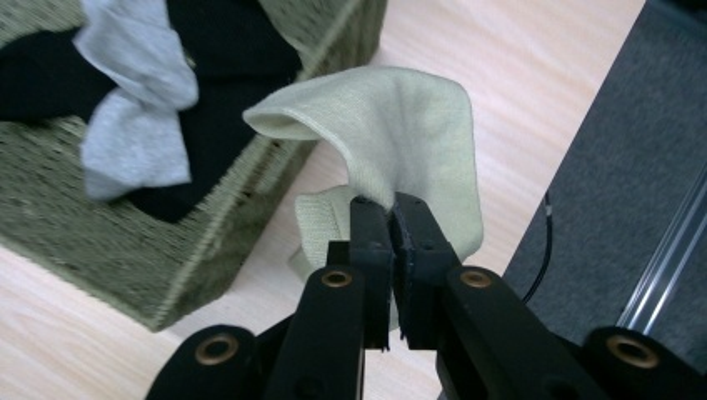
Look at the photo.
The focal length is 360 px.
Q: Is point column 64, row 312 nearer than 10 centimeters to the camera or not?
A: No.
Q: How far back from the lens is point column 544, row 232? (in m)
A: The camera is 0.962 meters from point column 544, row 232.
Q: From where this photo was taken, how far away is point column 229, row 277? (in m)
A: Looks like 0.283 meters.
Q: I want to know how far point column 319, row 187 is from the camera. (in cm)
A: Approximately 31.2 centimeters.
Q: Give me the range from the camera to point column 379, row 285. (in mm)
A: Looks like 81 millimeters.
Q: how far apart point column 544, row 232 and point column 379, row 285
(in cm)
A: Around 101.7 centimeters.
